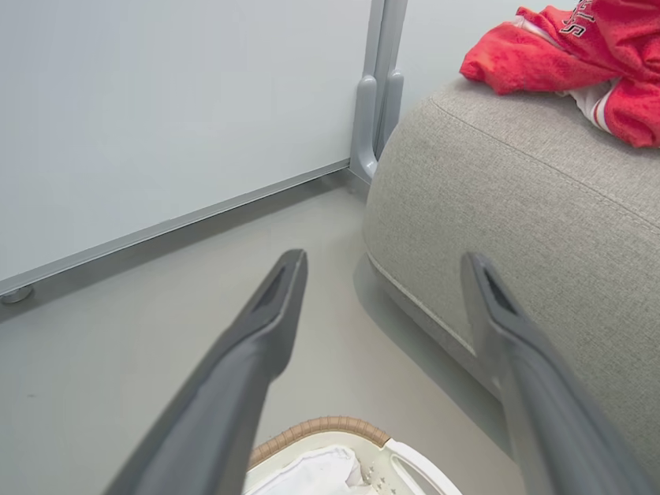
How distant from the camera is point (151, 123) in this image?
49.2cm

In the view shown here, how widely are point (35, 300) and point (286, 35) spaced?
0.51 m

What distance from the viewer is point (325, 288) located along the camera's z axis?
61.9 centimetres

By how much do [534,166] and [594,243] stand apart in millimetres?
82

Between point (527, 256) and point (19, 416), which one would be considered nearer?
point (527, 256)

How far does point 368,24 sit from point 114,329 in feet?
1.93

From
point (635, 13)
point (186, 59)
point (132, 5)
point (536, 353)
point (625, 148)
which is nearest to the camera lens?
point (536, 353)

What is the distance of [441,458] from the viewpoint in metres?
0.44

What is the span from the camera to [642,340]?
26.3cm

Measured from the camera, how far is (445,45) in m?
0.74

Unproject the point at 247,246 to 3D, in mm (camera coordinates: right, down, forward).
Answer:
(-136, -4, 676)

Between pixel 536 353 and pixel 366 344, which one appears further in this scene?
pixel 366 344

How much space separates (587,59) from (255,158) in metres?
0.47

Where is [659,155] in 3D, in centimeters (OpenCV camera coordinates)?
(27.7, -7.8, 28.6)

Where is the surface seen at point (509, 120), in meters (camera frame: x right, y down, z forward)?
(0.170, -0.121, 0.341)

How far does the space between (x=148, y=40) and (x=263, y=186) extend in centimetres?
27.8

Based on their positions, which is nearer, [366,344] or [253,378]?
[253,378]

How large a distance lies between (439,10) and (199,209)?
556 millimetres

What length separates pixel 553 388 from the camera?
63 mm

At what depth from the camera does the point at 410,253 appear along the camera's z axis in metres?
0.43

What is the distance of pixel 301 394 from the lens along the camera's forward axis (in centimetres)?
49.1

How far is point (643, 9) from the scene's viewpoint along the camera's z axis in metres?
0.25

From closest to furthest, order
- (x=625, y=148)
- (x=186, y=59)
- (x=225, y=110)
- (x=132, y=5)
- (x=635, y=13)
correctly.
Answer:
(x=635, y=13)
(x=625, y=148)
(x=132, y=5)
(x=186, y=59)
(x=225, y=110)
